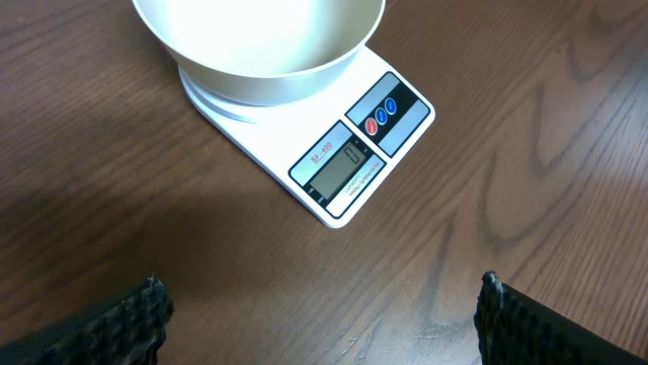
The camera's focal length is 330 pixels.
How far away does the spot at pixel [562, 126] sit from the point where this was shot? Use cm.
Approx. 34.0 cm

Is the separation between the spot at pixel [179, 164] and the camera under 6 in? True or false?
False

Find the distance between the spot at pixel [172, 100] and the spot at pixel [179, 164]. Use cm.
Approx. 6.2 cm

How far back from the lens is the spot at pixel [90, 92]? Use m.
Approx. 0.282 m

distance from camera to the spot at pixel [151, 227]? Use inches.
Approx. 9.9 in

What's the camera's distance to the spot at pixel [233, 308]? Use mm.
Approx. 240 mm

